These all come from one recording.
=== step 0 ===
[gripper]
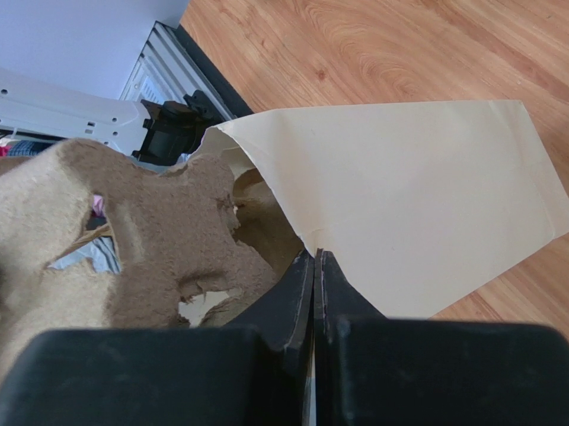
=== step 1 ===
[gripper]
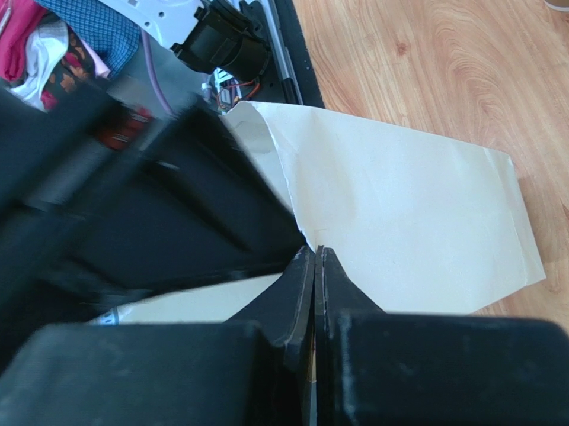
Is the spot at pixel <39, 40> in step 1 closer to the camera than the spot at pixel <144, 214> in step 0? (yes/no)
No.
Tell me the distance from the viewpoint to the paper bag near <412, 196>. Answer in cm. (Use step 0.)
19.6 centimetres.
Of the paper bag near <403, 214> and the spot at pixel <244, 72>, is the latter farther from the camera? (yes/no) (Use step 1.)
Yes.
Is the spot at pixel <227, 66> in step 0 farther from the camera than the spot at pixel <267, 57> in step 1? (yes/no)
Yes.
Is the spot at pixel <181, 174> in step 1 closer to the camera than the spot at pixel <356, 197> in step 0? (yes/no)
Yes.
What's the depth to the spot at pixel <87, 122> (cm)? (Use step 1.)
10.8 centimetres.
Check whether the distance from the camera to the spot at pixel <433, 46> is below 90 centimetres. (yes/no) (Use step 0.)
Yes.
